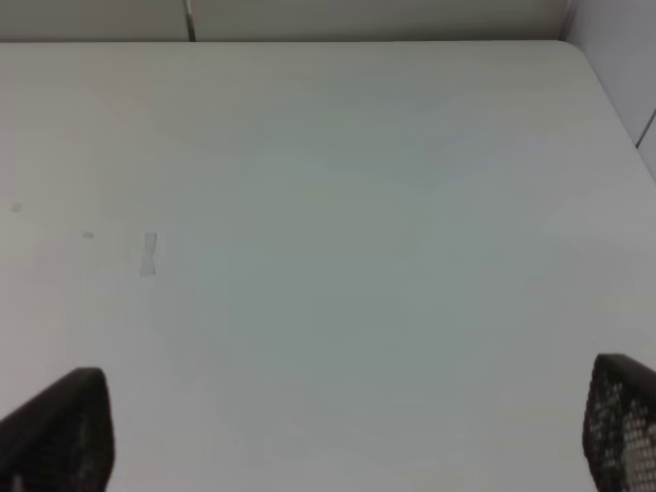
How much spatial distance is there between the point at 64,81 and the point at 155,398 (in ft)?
1.184

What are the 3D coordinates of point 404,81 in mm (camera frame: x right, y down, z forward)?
(74, -164, 623)

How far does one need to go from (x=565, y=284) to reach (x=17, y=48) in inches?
22.28

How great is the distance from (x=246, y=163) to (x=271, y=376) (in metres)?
0.208

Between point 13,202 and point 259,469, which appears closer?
point 259,469

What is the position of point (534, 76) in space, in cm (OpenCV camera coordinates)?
(20.6, -17.2, 63.4)

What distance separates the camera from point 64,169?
52.3 cm

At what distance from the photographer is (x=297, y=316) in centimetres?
43.4

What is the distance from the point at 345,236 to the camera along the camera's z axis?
0.484 meters

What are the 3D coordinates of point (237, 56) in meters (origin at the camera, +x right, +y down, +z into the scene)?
(-0.095, -0.194, 0.640)

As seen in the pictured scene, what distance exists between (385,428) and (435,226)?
6.97 inches

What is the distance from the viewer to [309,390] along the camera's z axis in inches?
15.62

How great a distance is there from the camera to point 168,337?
16.51 inches

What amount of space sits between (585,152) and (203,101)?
1.155 ft

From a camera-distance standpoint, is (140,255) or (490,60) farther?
(490,60)

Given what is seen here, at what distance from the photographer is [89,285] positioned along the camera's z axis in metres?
0.443

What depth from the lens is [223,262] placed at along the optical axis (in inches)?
18.22

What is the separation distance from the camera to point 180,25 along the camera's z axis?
64.9 cm

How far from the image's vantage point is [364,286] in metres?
0.452

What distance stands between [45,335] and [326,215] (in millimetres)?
219

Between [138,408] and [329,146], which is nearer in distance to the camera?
[138,408]
